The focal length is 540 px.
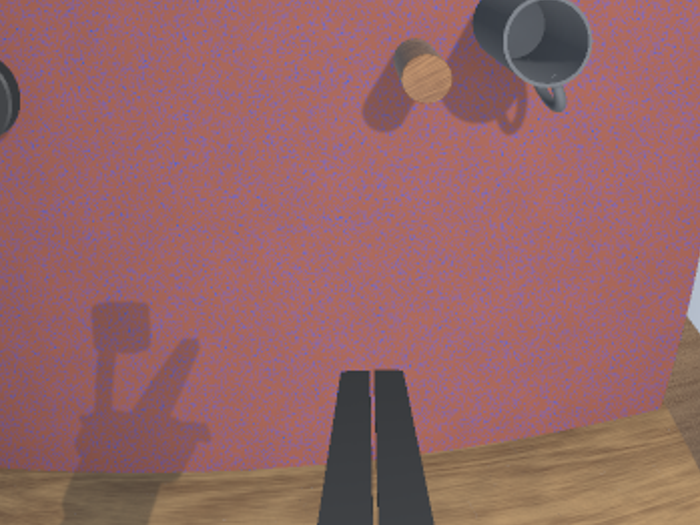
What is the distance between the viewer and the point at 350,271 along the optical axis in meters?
0.582

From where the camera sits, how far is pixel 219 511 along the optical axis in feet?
2.342

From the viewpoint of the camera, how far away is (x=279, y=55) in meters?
0.459

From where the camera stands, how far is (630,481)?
0.628m

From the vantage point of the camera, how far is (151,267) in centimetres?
58.1

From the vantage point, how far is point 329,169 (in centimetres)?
51.9

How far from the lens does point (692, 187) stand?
0.521m

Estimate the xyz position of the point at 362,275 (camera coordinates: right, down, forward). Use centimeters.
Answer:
(1.3, 1.4, 58.5)

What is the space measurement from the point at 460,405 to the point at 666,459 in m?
0.322

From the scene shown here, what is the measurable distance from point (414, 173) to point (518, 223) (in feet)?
0.420

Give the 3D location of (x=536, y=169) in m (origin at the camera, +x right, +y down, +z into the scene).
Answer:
(0.189, -0.095, 0.516)

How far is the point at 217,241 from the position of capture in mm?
563

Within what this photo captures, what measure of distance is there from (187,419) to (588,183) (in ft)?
1.980
